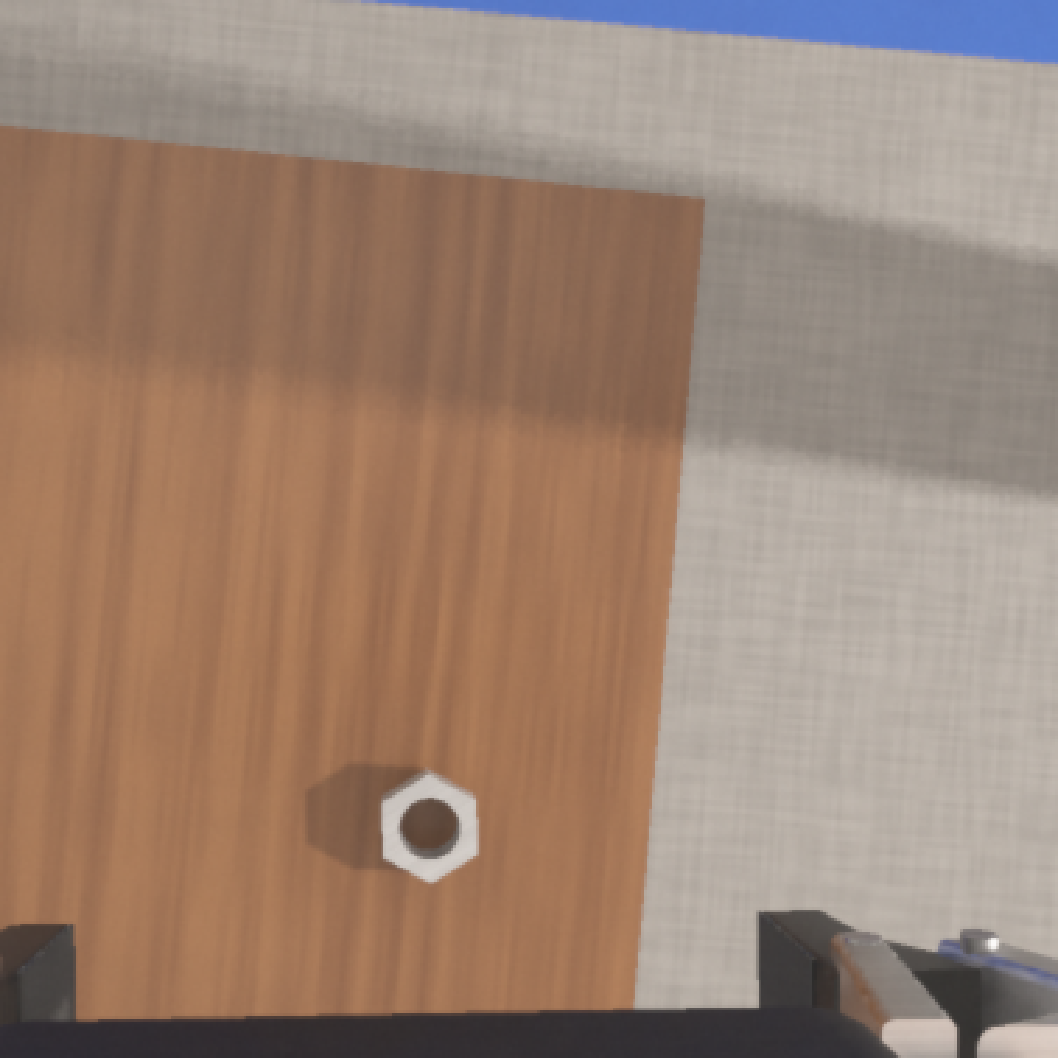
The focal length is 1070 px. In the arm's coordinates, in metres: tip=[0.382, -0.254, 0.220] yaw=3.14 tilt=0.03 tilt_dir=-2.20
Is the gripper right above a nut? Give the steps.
Nut: pixel (435, 857)
Spot straight below the gripper: (405, 816)
Offset right in the image ≈ 0.008 m
Offset up in the image ≈ -0.010 m
Image right, in the arm's axes = (cos(yaw), sin(yaw)) = (cos(3.14), sin(3.14)) = (-1.000, 0.002)
Image up, in the arm's axes = (-sin(yaw), cos(yaw)) = (-0.002, -1.000)
Move = offset right × image right + offset up × image up = 0.008 × (-1.000, 0.002) + (-0.010) × (-0.002, -1.000) = (-0.008, 0.010) m
Goal = tip + move = (0.382, -0.254) + (-0.008, 0.010) = (0.374, -0.244) m
Distance to move = √((-0.008)² + 0.010²) = 0.013 m
Lined up (within 0.02 m)? 0.013 < 0.02, so yes
